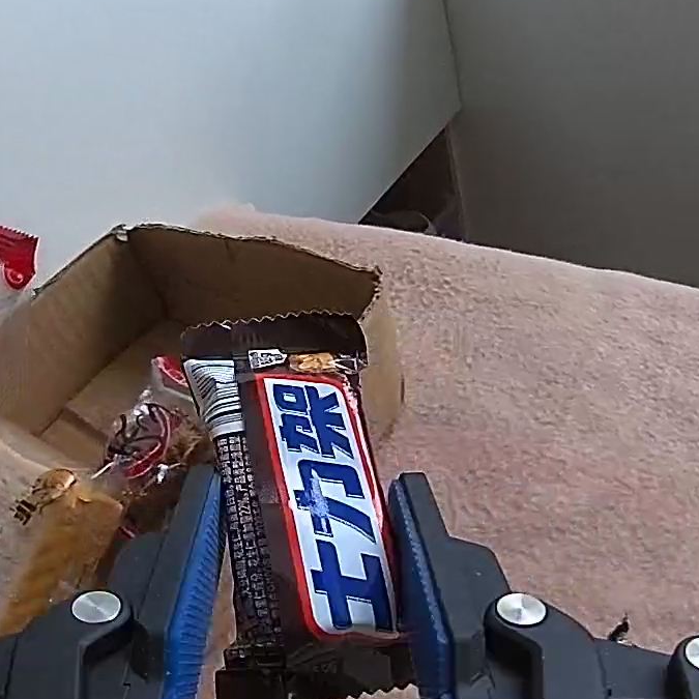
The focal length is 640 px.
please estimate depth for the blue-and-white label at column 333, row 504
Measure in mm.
The depth is 111 millimeters.
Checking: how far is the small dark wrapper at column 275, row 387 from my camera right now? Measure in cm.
The depth is 12.7 centimeters.
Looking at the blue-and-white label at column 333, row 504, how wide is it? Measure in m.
About 0.018 meters across.
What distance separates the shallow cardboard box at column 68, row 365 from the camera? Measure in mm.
Its depth is about 313 millimeters.
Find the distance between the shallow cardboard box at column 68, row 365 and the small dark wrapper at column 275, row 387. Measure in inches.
Somewhere around 8.6 inches.
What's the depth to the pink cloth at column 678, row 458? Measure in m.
I'd say 0.207 meters.
